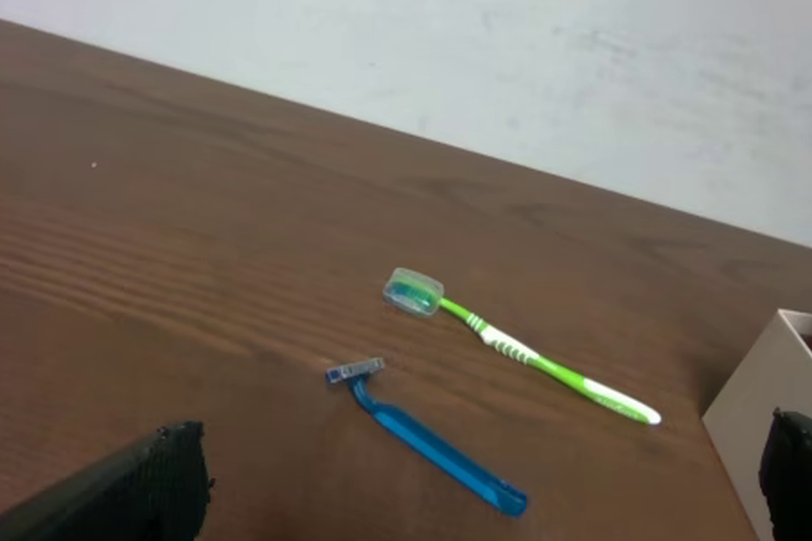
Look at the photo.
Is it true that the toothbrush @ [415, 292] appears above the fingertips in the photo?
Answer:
yes
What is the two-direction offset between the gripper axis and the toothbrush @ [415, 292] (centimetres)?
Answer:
left: 4 and down: 12
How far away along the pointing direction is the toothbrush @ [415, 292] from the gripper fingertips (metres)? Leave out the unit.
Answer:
0.25
